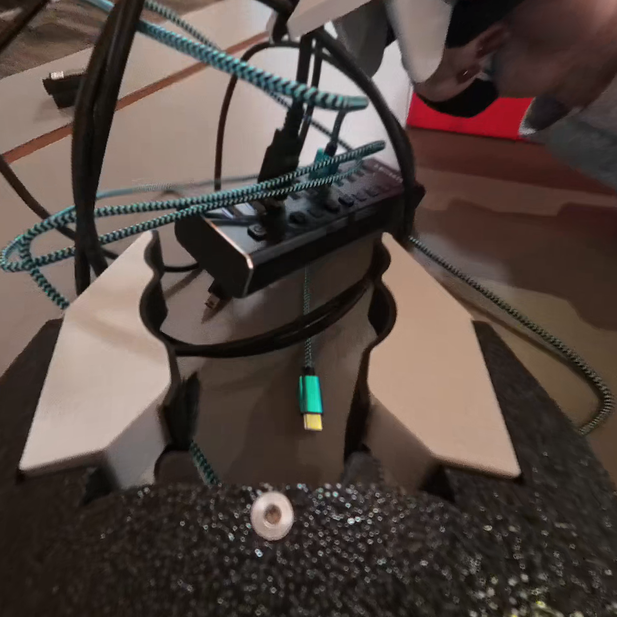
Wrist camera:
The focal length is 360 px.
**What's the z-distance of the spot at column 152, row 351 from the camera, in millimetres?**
I'd say 78 mm.

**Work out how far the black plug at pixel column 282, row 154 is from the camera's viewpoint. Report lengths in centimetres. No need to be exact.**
16 cm or so.

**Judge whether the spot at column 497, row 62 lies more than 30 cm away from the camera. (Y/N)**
N.

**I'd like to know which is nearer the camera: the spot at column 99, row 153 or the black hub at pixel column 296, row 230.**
The spot at column 99, row 153 is closer to the camera.

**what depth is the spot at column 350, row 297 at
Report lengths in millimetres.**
Roughly 190 mm.

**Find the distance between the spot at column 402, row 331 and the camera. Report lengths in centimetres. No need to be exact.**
I'd estimate 9 cm.

